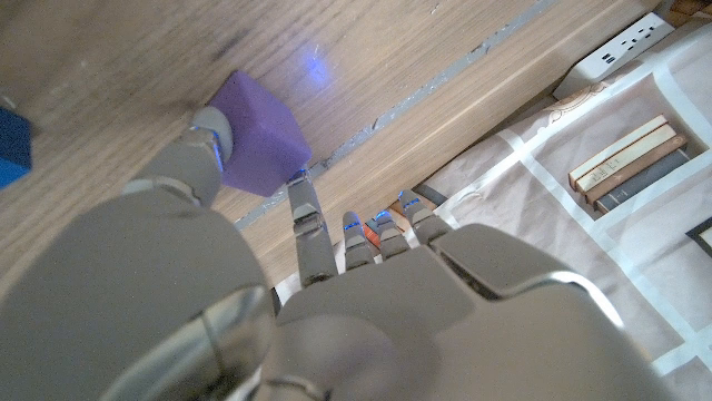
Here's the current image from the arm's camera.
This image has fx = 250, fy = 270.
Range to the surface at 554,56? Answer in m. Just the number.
0.337
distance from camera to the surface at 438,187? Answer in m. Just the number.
0.448
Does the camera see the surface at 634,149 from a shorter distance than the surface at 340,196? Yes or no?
no
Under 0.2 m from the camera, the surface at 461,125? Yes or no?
no
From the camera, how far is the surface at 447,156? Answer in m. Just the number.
0.429
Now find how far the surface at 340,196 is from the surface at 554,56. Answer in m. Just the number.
0.338
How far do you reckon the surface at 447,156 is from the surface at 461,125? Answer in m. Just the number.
0.083
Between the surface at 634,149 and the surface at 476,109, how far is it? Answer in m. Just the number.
0.260
